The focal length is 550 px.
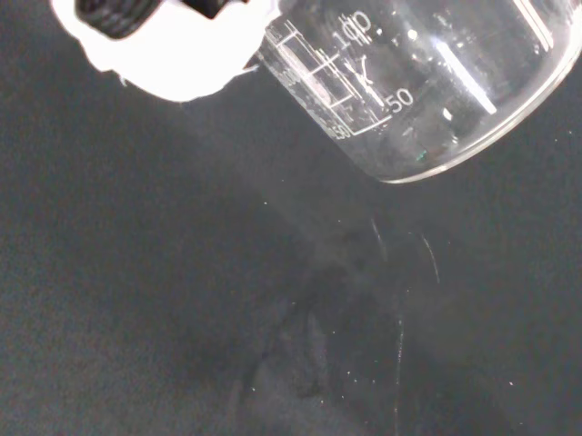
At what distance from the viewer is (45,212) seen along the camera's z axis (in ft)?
0.838

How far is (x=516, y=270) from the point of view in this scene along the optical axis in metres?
0.356

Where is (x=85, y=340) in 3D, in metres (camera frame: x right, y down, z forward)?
(-0.097, 0.057, 0.261)

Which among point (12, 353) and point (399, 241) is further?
point (399, 241)

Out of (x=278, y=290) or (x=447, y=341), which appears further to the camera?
(x=447, y=341)

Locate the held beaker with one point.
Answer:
[427, 82]

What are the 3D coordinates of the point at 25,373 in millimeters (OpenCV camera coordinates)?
(-120, 70, 251)

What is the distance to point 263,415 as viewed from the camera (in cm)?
29.1

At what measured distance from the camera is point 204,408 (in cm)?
28.0

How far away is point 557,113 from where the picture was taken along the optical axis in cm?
37.1

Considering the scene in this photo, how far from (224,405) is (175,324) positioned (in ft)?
0.161

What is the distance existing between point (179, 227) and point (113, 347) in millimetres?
65

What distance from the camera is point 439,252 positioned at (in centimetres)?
33.5

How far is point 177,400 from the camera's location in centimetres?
27.5

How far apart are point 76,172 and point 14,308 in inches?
2.64

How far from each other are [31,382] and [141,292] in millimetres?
61

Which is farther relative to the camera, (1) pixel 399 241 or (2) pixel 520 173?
(2) pixel 520 173

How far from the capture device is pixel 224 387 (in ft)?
0.931
